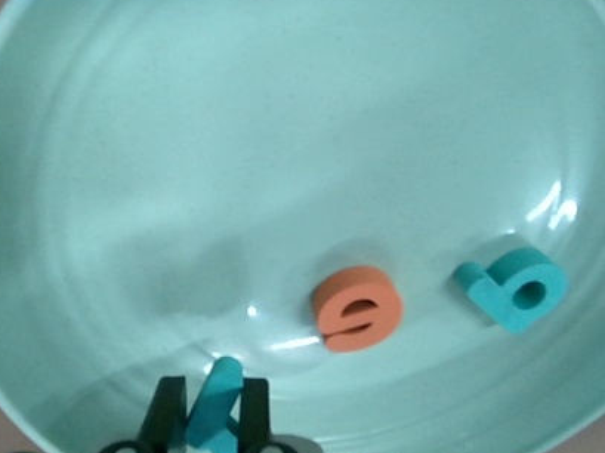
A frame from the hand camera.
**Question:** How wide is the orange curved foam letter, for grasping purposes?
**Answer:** The orange curved foam letter is approximately 2.4 cm in width.

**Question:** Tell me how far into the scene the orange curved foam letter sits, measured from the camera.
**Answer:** Measured from the camera, the orange curved foam letter is 16.5 cm away.

